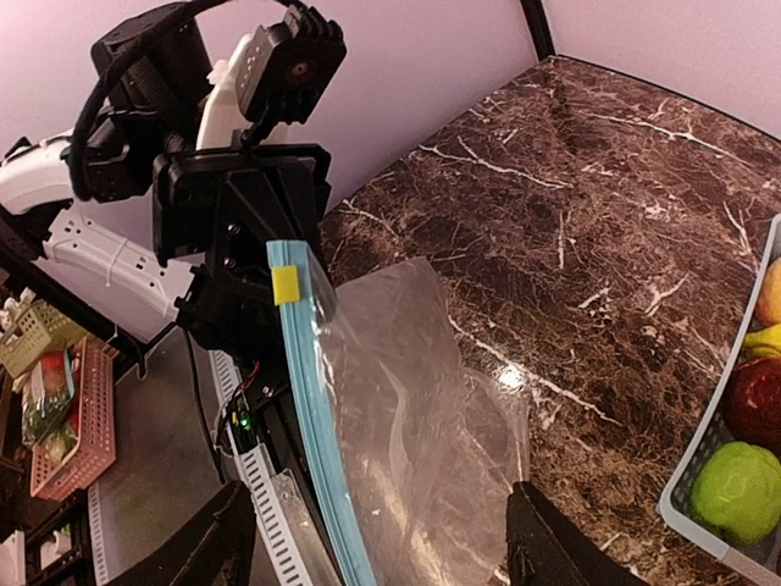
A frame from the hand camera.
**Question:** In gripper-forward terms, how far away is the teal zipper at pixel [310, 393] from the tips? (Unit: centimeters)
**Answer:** Something like 6.5 cm.

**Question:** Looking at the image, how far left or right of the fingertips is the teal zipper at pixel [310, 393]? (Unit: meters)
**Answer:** Close to 0.028 m to the left.

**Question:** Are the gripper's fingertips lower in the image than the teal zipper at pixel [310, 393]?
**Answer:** Yes.

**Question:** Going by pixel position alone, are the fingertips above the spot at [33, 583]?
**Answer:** Yes.

